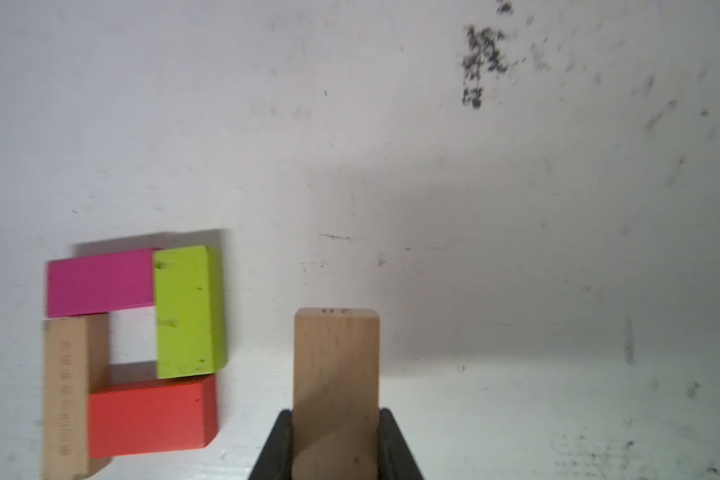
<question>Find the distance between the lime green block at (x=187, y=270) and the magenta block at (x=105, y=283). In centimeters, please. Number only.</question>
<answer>5</answer>
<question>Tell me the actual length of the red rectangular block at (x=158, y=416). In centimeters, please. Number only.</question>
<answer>6</answer>
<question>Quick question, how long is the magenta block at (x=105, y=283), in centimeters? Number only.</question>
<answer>6</answer>
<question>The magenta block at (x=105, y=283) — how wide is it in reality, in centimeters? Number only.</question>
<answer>3</answer>
